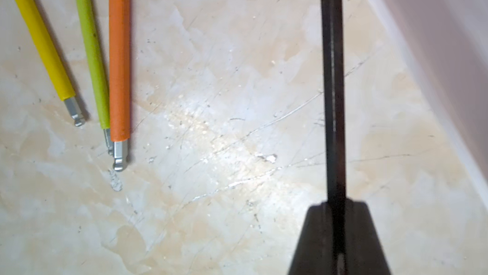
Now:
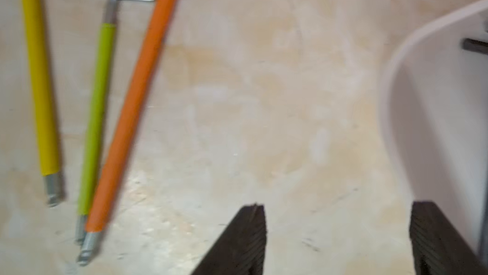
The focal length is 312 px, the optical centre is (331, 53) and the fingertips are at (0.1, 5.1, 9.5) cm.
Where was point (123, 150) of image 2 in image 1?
[123, 65]
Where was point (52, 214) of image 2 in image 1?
[82, 132]
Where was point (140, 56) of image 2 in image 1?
out of view
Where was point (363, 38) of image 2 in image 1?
out of view
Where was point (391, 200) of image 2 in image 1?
[401, 67]
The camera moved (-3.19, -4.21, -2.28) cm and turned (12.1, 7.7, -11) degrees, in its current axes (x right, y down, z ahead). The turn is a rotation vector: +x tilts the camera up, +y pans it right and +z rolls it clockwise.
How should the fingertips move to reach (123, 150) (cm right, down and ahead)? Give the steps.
Same point in image 1: (123, 65)
Lens distortion: small
Corrected for the turn = (123, 65) rotated by (-12.1, -7.7, 11) degrees = (47, 87)
Shift in x = 47 - 123 = -76 px
Pixels from centre = 47 - 331 = -284 px
Depth = (focal length · move right - pixels from centre · move ahead) / shift = (312 · (-3.19) - (-284) · (-2.28)) / (-76) = (-995.28 - 647.52) / (-76) = -1642.8 / (-76) = 21.6 cm
Right of the camera ≈ -14.4 cm
Down from the camera ≈ 6.3 cm
Offset = (right, down, depth) - fingertips = (-14.4, 6.3, 21.6) - (0.1, 5.1, 9.5) = (-14.5, 1.2, 12.1) cm
Would the fingertips close on that exact spot? no
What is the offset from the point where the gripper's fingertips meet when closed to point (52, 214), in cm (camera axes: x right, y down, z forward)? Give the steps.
Same point in image 1: (82, 132)
Lens distortion: small
Corrected for the turn = (82, 132) rotated by (-12.1, -7.7, 11) degrees = (-38, 158)
Shift in x = -38 - 52 = -90 px
Pixels from centre = -38 - 331 = -369 px
Depth = (focal length · move right - pixels from centre · move ahead) / shift = (312 · (-3.19) - (-369) · (-2.28)) / (-90) = (-995.28 - 841.32) / (-90) = -1836.6 / (-90) = 20.4 cm
Right of the camera ≈ -18.4 cm
Down from the camera ≈ 9.8 cm
Offset = (right, down, depth) - fingertips = (-18.4, 9.8, 20.4) - (0.1, 5.1, 9.5) = (-18.5, 4.7, 10.9) cm
Would the fingertips close on that exact spot? no
